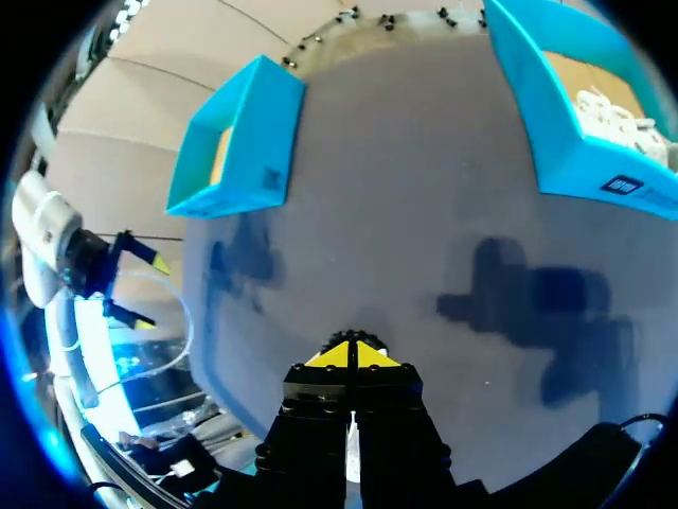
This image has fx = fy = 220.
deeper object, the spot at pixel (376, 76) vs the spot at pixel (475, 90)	The spot at pixel (376, 76).
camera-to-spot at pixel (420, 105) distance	27 cm.
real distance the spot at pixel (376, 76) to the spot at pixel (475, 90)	18 cm.
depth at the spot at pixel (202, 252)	57 cm.
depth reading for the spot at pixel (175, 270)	142 cm.
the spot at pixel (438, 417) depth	25 cm.
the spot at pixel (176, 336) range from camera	149 cm.
